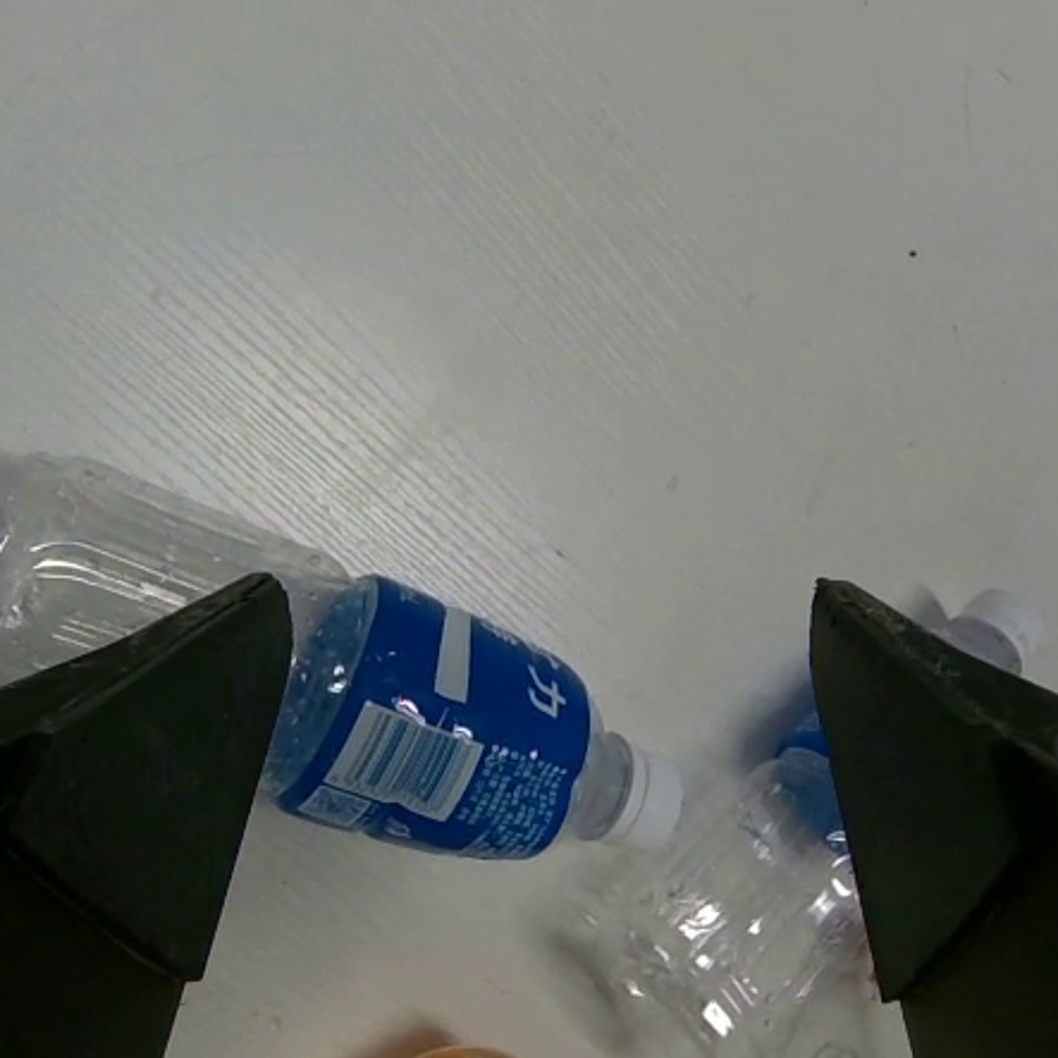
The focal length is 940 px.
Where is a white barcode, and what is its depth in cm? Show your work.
Pixel: (414, 765)
Opposite edges: (347, 742), (466, 786)
Apparent size = sqrt((466 - 347)^2 + (786 - 742)^2) = 127 px
Actual size ≈ 3.2 cm
Depth = focal length * actual size / apparent size = 940 * 3.2 / 127 = 23.7 cm
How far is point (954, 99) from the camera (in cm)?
41.5
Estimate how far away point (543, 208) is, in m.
0.319
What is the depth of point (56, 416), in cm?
24.9
